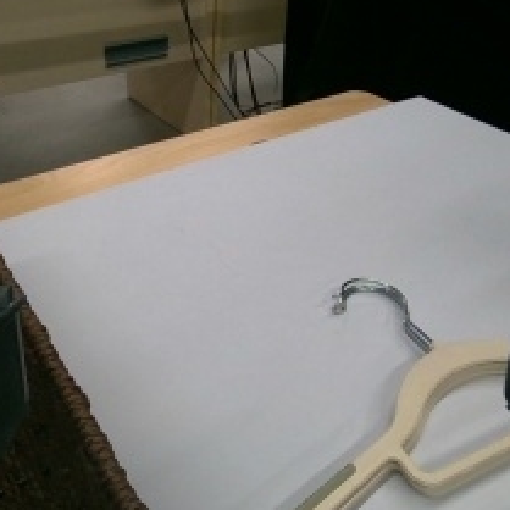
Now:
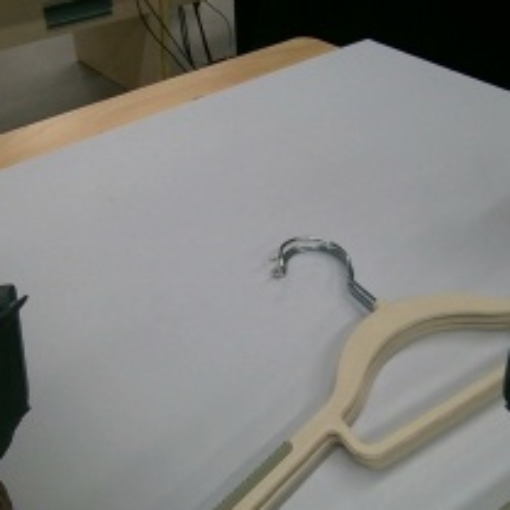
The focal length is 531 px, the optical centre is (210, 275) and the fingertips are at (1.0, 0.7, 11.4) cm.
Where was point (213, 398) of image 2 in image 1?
[279, 419]
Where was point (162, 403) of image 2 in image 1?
[232, 420]
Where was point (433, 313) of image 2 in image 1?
[487, 357]
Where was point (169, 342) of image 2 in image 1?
[237, 366]
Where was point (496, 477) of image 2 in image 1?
out of view
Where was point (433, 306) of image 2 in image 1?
[487, 351]
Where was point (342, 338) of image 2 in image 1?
[399, 373]
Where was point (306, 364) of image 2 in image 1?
[365, 395]
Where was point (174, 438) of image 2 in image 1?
[244, 451]
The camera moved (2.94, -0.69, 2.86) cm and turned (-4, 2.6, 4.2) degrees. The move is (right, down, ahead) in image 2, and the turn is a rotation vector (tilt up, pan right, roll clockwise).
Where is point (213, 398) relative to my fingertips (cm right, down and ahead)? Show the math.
Same point in image 1: (279, 419)
Lens distortion: small
Corrected for the turn = (279, 419) rotated by (4, -2.6, -4.2) degrees = (263, 375)
Shift in x = 263 - 213 = 50 px
Pixels from centre = 263 - 210 = 53 px
Depth = (focal length * move right - pixels from centre * move ahead) / shift = (531 * 2.94 - 53 * 2.86) / 50 = (1561.14 - 151.58) / 50 = 1409.56 / 50 = 28.2 cm
Right of the camera = (x - centre x) * depth / focal length = (213 - 210) * 28.2 / 531 = 0.2 cm
Down from the camera = (y - centre y) * depth / focal length = (398 - 275) * 28.2 / 531 = 6.5 cm
From the fingertips = (right, down, depth) - fingertips = (0.2, 6.5, 28.2) - (1.0, 0.7, 11.4) = (-0.8, 5.8, 16.8) cm
Between the fingers? no
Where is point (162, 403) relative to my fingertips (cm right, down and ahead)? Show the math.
Same point in image 1: (232, 420)
Lens distortion: small
Corrected for the turn = (232, 420) rotated by (4, -2.6, -4.2) degrees = (217, 380)
Shift in x = 217 - 162 = 55 px
Pixels from centre = 217 - 210 = 7 px
Depth = (focal length * move right - pixels from centre * move ahead) / shift = (531 * 2.94 - 7 * 2.86) / 55 = (1561.14 - 20.02) / 55 = 1541.12 / 55 = 28.0 cm
Right of the camera = (x - centre x) * depth / focal length = (162 - 210) * 28.0 / 531 = -2.5 cm
Down from the camera = (y - centre y) * depth / focal length = (403 - 275) * 28.0 / 531 = 6.7 cm
From the fingertips = (right, down, depth) - fingertips = (-2.5, 6.7, 28.0) - (1.0, 0.7, 11.4) = (-3.5, 6.0, 16.6) cm
Between the fingers? no
